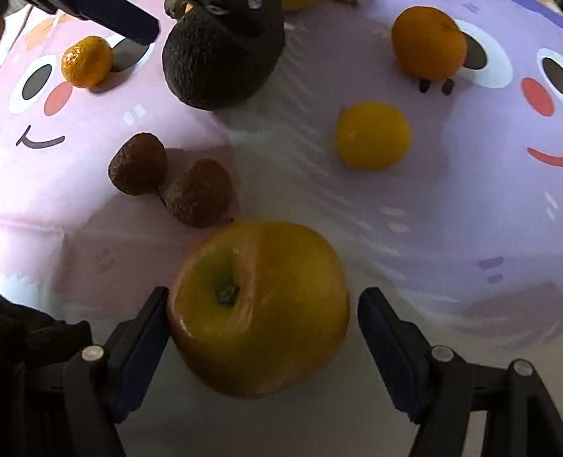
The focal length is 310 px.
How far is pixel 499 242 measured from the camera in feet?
0.436

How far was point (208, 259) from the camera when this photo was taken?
101mm

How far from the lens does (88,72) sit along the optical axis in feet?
0.518

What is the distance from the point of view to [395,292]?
0.441ft

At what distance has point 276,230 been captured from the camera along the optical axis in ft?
0.318

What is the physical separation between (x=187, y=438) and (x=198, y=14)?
0.213 meters

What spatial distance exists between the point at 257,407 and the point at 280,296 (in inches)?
3.21

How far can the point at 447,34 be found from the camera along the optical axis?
4.76 inches

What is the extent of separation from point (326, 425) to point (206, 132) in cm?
16.3

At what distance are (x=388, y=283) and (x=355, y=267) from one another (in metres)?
0.018

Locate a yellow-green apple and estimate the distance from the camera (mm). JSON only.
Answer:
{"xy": [260, 308], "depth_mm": 83}

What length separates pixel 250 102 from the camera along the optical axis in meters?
0.161

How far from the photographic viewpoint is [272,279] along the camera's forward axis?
0.085 meters

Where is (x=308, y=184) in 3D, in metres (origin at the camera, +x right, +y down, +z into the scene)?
(0.013, -0.021, 0.148)

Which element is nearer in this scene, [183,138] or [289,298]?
[289,298]

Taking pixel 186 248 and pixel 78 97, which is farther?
pixel 78 97

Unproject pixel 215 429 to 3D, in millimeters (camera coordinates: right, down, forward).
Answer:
(-31, 101, 128)

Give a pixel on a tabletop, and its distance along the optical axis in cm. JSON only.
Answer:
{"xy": [491, 215], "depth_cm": 13.6}

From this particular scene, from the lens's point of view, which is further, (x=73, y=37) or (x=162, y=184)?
(x=73, y=37)
